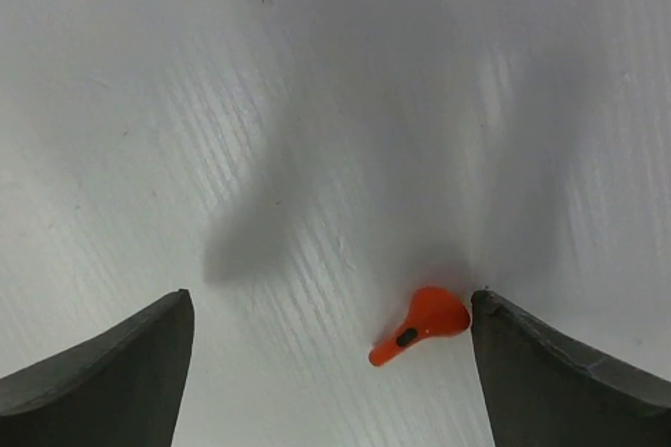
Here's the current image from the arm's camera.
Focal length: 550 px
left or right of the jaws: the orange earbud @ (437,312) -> right
